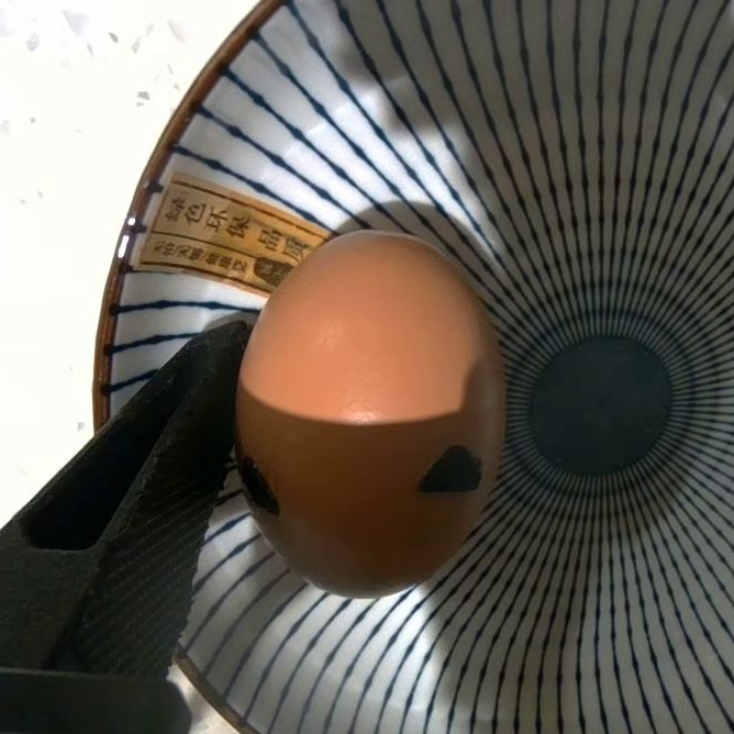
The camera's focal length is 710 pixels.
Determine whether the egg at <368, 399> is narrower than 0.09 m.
Yes

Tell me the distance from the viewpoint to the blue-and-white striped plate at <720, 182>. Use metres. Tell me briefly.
The blue-and-white striped plate at <720, 182> sits 0.135 m from the camera.

